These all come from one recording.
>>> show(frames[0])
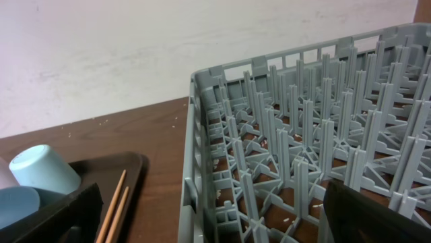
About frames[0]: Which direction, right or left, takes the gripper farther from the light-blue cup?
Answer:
Right
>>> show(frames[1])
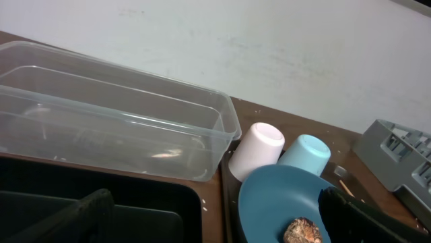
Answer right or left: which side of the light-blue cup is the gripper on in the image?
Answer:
Left
